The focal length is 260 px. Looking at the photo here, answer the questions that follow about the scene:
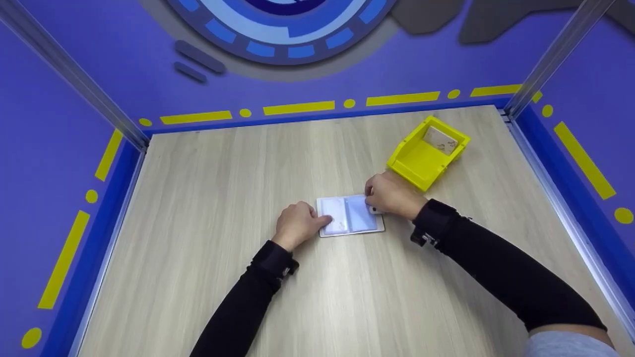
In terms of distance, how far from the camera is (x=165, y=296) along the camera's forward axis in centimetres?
60.1

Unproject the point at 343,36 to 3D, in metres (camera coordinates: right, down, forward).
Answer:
(0.072, -0.328, 0.624)

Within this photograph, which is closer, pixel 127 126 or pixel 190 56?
pixel 190 56

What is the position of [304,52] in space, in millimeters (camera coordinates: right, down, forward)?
(-23, -302, 651)

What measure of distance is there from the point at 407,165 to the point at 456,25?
0.345m

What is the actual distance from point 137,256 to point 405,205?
0.649 m

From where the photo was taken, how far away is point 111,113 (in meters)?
0.757

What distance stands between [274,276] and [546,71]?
0.875m

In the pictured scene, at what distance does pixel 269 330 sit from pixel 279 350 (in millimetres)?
42

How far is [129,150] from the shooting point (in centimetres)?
84.1

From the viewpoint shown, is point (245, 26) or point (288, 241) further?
point (245, 26)

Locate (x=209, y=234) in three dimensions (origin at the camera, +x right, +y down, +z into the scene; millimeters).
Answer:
(-265, 155, 670)

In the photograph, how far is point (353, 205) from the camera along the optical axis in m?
0.678

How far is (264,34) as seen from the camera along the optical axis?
61.1 centimetres

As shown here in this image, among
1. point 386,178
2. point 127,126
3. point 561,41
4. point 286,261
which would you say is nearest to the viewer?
point 286,261

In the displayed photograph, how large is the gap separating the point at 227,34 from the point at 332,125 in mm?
384

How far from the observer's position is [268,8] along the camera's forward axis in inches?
22.16

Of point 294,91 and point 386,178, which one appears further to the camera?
point 294,91

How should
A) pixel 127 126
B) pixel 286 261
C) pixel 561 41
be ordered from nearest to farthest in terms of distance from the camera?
pixel 286 261 < pixel 561 41 < pixel 127 126

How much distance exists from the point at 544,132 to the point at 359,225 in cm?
60.8

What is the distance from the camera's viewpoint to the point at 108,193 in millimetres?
745

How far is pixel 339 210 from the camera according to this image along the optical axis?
0.671 meters

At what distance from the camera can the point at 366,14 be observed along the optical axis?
585mm
